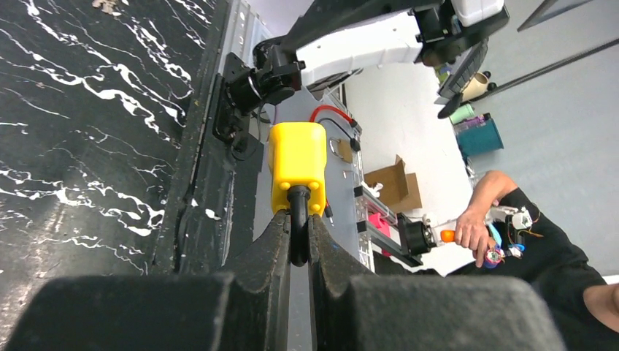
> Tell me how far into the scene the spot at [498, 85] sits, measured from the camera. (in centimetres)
265.9
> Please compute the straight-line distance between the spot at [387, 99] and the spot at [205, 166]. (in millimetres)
2751
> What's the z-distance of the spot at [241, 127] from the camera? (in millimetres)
554
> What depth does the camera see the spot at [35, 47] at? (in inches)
12.7
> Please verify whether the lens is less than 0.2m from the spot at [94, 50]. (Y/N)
N
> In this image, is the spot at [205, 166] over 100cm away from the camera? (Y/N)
N
